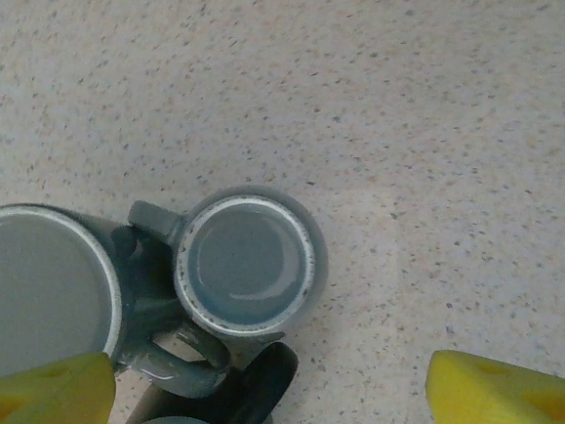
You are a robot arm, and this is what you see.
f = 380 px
**Suppose someone at the camera is told the large grey mug at (29,294) is rightward of the small grey mug at (245,267). Were they told the truth?**
No

**Would moving the small grey mug at (245,267) leftward in the camera view bring it horizontally closer to the large grey mug at (29,294)?**
Yes

